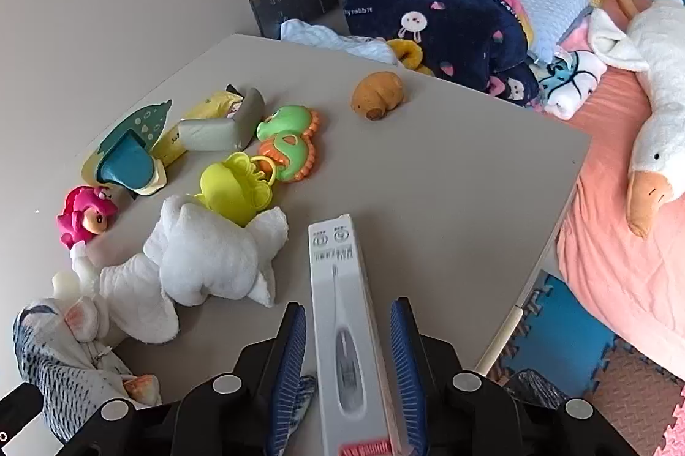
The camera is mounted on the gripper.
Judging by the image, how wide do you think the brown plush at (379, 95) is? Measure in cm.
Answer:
Approximately 4.7 centimeters
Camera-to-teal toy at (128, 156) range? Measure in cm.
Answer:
Approximately 28.0 centimeters
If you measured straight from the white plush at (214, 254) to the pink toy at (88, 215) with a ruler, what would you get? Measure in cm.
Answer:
Approximately 17.9 centimeters
